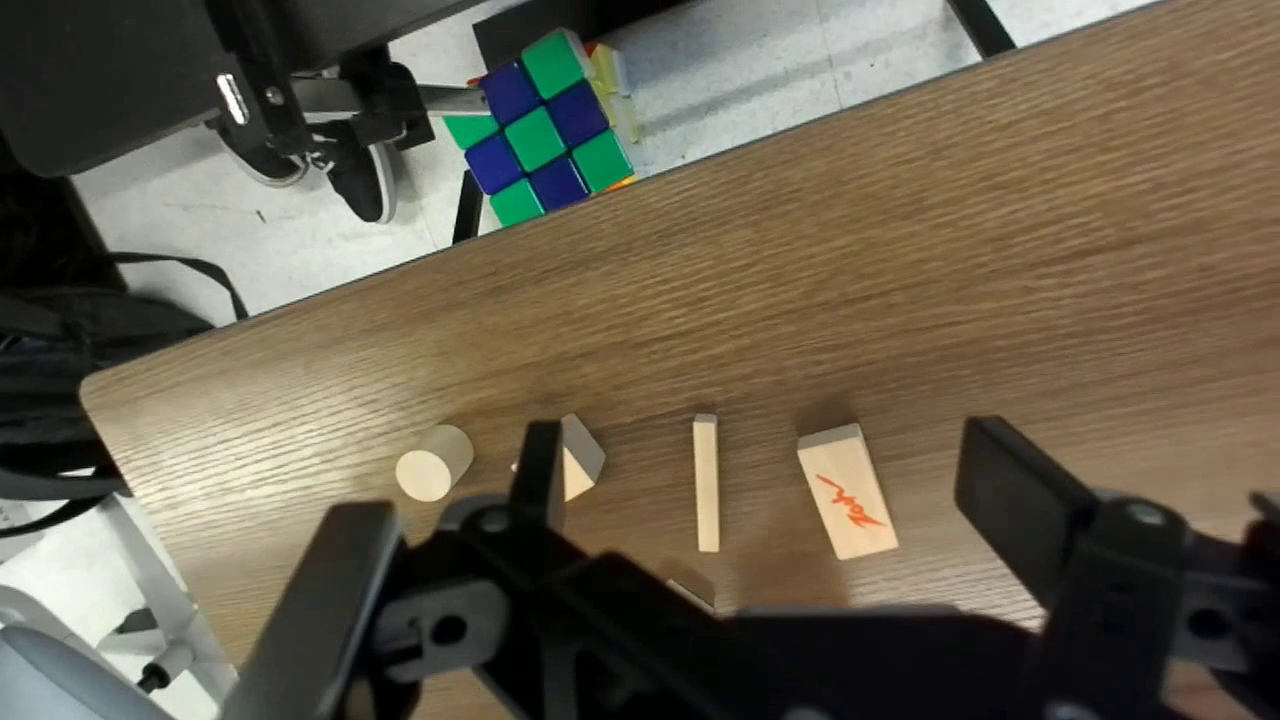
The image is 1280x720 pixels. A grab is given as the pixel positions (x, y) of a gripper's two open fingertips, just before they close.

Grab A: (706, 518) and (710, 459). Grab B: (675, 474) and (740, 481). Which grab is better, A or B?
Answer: B

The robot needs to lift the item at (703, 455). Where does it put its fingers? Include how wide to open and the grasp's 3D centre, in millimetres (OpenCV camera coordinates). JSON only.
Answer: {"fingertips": [[676, 478], [740, 481]], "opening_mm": 31, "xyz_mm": [33, 58, 358]}

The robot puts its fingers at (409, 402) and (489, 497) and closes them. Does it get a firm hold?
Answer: Yes

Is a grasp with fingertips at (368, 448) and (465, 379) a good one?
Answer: No

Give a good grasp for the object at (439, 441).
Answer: [[409, 420], [479, 487]]

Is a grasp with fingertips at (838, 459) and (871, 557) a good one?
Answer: No

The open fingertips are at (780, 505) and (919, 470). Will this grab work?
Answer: Yes

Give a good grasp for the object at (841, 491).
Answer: [[794, 499], [901, 472]]

